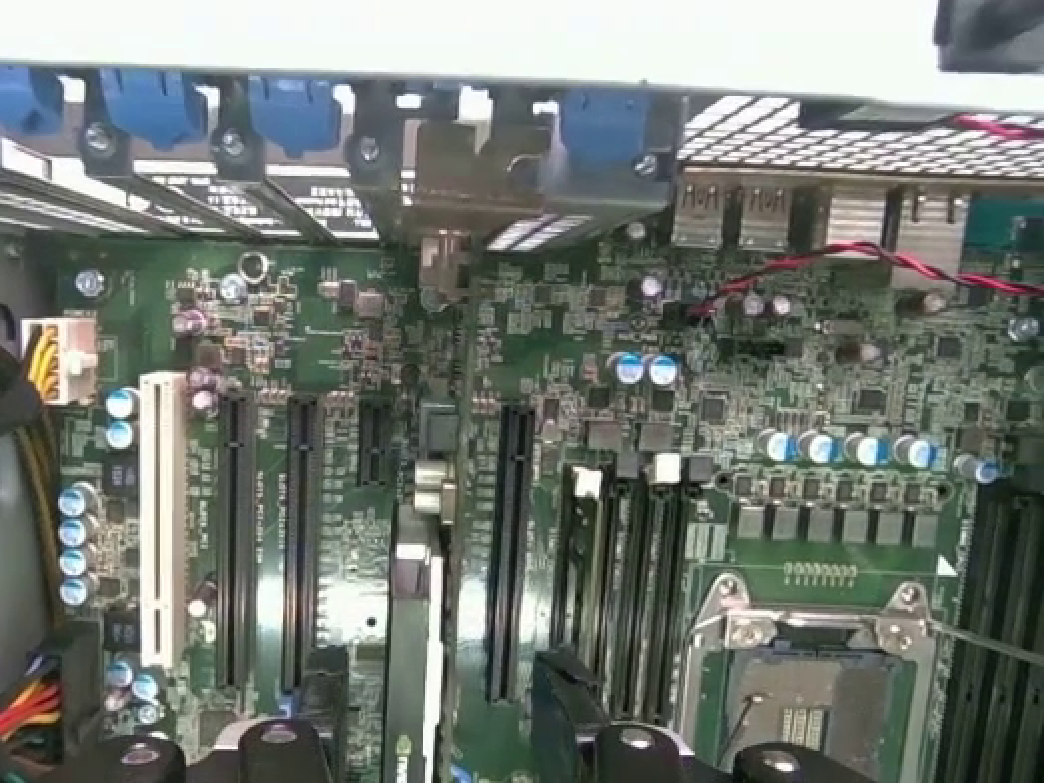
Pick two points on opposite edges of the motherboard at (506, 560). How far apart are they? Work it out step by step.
Actual size ≈ 27.0 cm
Opposite edges: (62, 565), (966, 556)
Size in the image = sqrt((966 - 62)^2 + (565 - 556)^2) = 904 px
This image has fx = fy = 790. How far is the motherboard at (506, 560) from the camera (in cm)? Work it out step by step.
Depth = focal length * actual size / size in the image = 790 * 27.0 / 904 = 23.6 cm
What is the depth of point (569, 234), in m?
0.17
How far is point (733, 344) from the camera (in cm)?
22.2
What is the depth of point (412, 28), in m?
0.07
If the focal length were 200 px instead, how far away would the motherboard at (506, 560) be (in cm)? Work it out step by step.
Depth = focal length * actual size / size in the image = 200 * 27.0 / 904 = 6.0 cm
